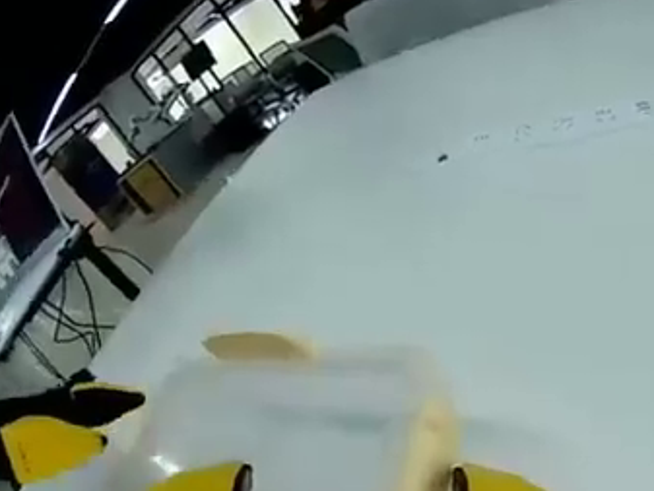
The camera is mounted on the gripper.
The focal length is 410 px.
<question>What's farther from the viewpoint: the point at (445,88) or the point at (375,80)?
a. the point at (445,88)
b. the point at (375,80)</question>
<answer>b. the point at (375,80)</answer>
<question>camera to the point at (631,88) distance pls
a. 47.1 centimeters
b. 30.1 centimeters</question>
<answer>b. 30.1 centimeters</answer>
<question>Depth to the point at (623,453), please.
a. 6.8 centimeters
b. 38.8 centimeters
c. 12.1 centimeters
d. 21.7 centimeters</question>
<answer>c. 12.1 centimeters</answer>
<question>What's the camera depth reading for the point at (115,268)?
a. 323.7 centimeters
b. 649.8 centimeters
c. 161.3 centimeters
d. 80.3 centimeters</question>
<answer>d. 80.3 centimeters</answer>
